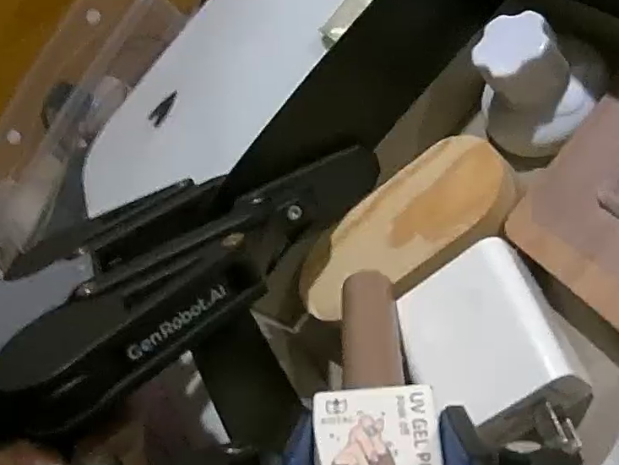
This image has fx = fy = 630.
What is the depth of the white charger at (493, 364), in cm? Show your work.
True span ≈ 5.4 cm
Opposite edges: (439, 270), (531, 429)
Span in the image = sqrt((531 - 439)^2 + (429 - 270)^2) = 184 px
Distance from the camera = focal length * true span / span in the image = 630 * 5.4 / 184 = 18.5 cm
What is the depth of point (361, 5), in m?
0.293
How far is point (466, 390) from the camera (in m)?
0.168
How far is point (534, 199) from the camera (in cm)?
19.2
